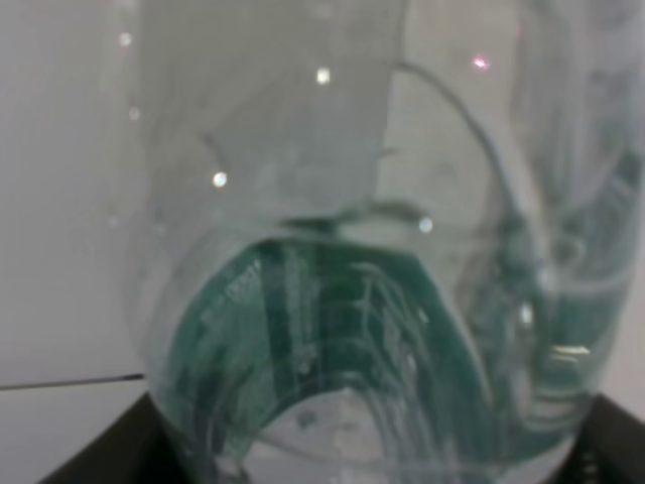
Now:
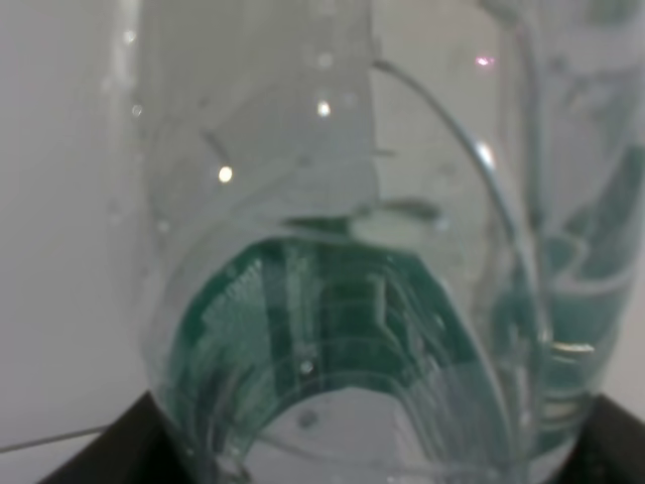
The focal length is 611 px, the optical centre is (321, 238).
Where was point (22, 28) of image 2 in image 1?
out of view
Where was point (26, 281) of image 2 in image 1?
out of view
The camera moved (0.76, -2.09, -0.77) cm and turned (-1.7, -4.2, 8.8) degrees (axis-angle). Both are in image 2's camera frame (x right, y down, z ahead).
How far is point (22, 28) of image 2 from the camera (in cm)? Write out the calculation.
Match in image 1: out of view, so can't triangulate
Estimated depth ≈ 19.3 cm
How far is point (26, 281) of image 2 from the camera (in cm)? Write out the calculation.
Match in image 1: out of view, so can't triangulate
Estimated depth ≈ 20.9 cm
